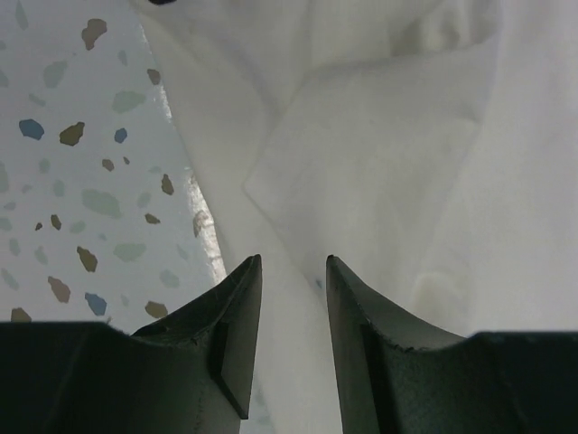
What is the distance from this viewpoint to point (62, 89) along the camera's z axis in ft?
0.715

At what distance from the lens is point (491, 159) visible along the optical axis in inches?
8.84

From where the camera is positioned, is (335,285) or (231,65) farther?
(231,65)

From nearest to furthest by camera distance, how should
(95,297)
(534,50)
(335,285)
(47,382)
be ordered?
(47,382) → (335,285) → (534,50) → (95,297)

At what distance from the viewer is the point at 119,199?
231 mm

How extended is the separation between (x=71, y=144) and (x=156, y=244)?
83 mm

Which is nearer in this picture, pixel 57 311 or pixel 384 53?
pixel 384 53

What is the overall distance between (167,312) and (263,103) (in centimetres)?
15.4

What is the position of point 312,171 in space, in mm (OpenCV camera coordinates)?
(10, -33, 227)

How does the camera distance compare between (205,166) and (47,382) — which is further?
(205,166)

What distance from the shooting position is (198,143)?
22.4cm

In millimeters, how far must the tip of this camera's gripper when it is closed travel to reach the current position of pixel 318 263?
90

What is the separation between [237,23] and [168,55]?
4.6 cm

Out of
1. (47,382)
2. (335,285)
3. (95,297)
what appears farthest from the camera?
(95,297)

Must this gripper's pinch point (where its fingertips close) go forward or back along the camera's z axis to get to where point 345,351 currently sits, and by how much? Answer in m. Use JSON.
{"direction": "back", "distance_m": 0.056}

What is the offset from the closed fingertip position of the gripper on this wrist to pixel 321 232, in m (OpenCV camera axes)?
(0.018, -0.011, 0.084)

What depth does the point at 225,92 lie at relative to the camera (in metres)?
0.218

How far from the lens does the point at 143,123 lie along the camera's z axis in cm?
22.2

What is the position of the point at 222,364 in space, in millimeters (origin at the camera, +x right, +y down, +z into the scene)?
(-15, 29, 73)

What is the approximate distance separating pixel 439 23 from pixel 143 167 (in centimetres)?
20.3

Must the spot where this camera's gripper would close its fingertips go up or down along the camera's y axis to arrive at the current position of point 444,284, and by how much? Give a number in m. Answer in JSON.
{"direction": "down", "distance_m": 0.024}

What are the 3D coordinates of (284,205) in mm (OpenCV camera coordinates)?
(-8, -11, 231)

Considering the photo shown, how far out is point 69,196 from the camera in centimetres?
23.0

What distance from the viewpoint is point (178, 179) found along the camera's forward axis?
0.228 meters

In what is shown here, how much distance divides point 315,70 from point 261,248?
0.117 meters

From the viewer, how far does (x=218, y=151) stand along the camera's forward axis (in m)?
0.225

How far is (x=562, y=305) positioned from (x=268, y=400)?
21.7 centimetres
